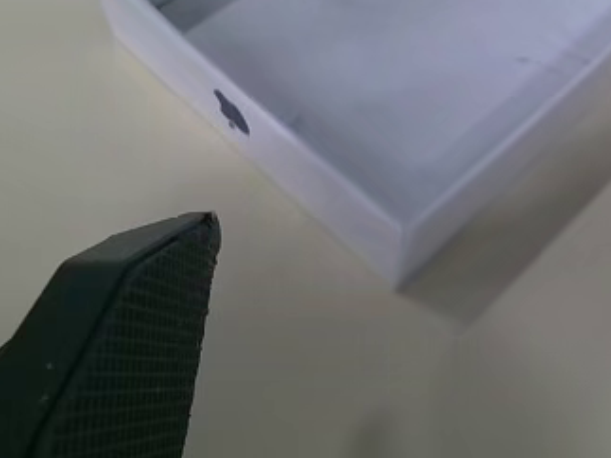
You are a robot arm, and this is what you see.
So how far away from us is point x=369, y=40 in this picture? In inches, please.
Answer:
It's 7.9 inches away.
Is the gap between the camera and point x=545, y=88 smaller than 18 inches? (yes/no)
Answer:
Yes
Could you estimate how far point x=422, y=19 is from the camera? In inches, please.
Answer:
Looks like 8.1 inches.
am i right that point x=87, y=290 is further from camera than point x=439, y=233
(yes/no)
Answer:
No
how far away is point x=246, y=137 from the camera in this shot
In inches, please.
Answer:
Close to 6.7 inches.
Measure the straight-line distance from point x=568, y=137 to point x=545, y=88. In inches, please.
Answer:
roughly 0.7 inches
